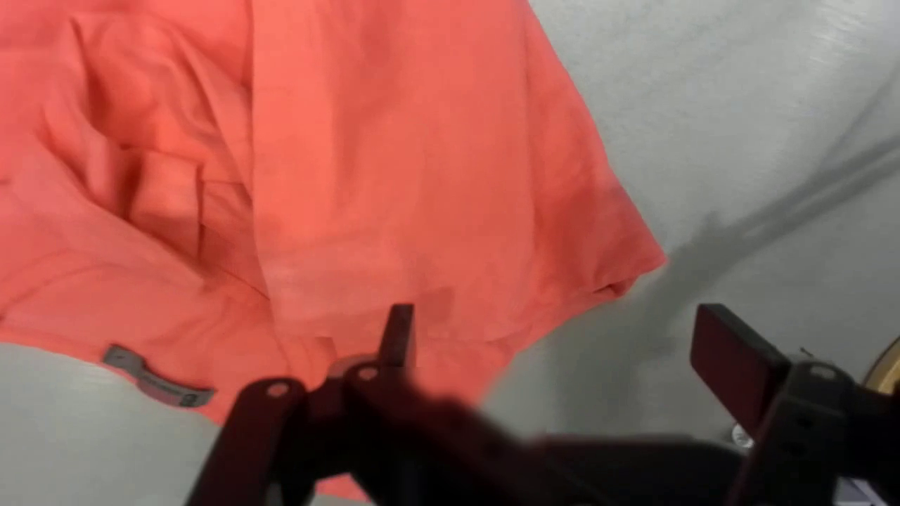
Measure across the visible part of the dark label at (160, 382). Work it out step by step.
Physical size ~ 6.4 cm
Opposite edges: (103, 355), (205, 404)
Size in the image = sqrt((205 - 103)**2 + (404 - 355)**2) = 113 px
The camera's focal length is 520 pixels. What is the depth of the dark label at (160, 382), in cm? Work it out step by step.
Distance = focal length * physical size / size in the image = 520 * 6.4 / 113 = 29.5 cm
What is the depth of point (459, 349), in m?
0.33
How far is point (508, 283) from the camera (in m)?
0.29
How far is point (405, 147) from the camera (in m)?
0.25
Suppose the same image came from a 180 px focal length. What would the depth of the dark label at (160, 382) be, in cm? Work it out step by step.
Distance = focal length * physical size / size in the image = 180 * 6.4 / 113 = 10.2 cm
